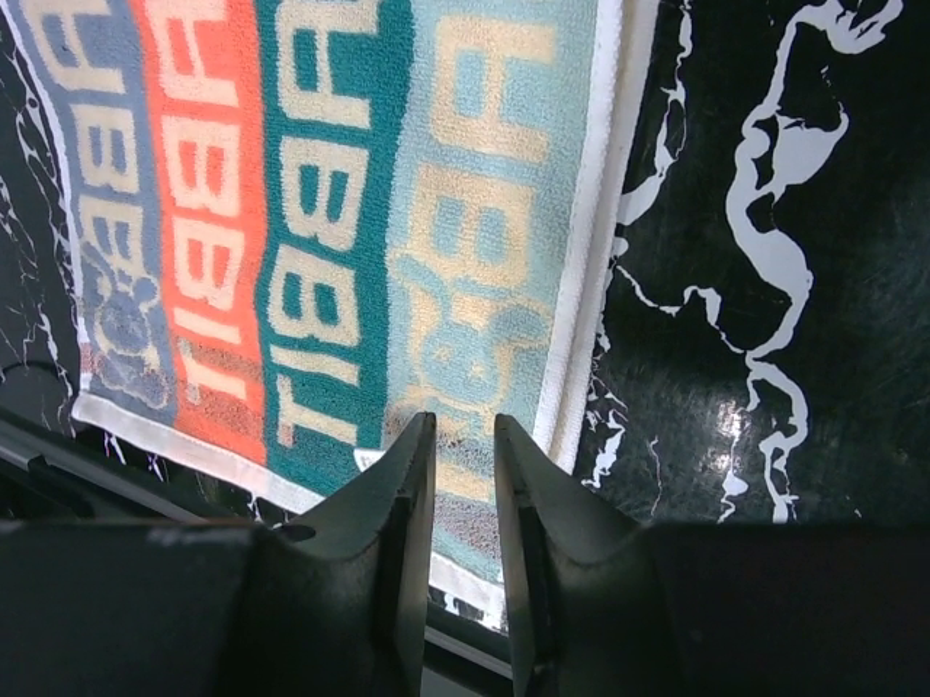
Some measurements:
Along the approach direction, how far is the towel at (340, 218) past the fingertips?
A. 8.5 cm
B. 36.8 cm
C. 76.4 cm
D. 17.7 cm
A
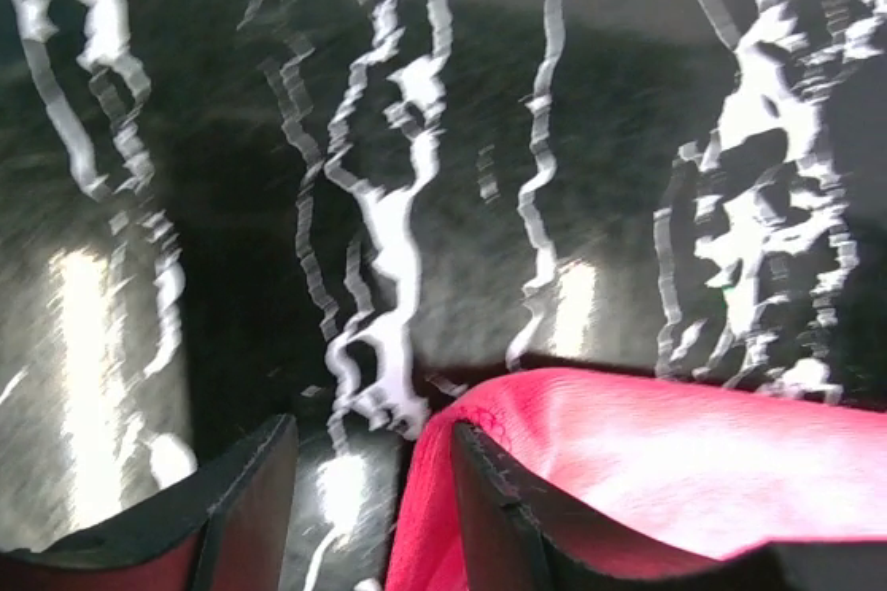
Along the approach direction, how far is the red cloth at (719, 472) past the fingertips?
0.9 cm
